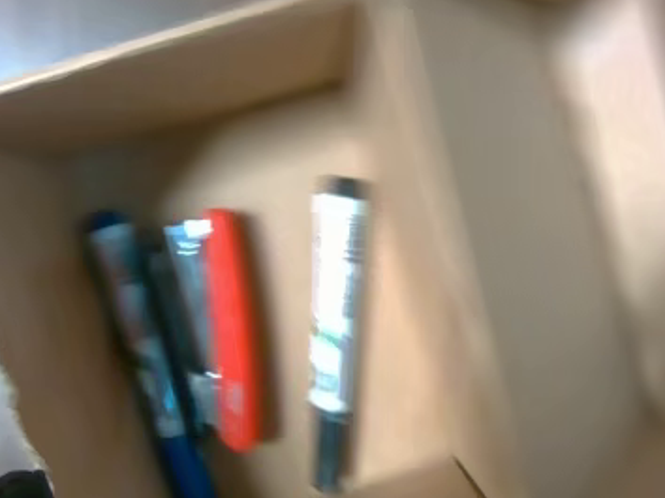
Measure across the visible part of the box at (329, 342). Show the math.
Real size: about 25.3 cm
Edges: (31, 441), (612, 249)
Size in the image = sqrt((612 - 31)^2 + (441 - 249)^2) = 612 px
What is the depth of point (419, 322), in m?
0.27
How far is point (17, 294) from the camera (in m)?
0.20
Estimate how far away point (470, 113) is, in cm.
20.4
